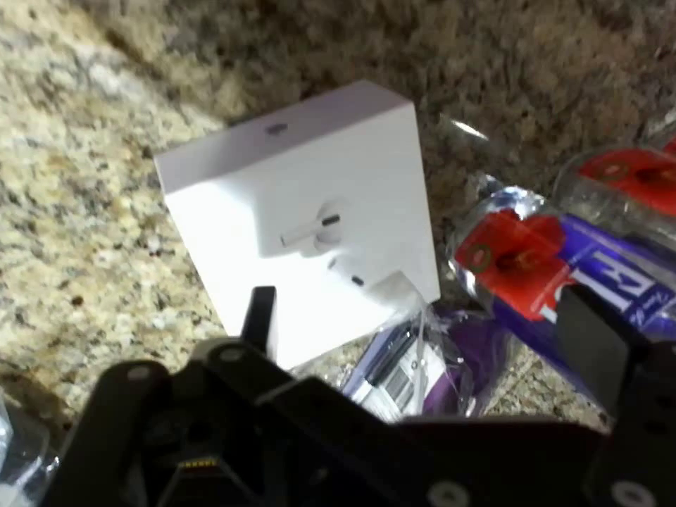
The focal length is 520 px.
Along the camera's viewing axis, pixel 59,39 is 7.2 in out.
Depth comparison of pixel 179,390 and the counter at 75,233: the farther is the counter at 75,233.
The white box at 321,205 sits 8.1 in from the camera.
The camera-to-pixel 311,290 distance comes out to 8.7 in.
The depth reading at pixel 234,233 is 7.7 in.
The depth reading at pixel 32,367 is 9.3 in.
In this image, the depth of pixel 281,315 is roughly 8.7 in.
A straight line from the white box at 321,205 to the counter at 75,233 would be 4.1 in long.
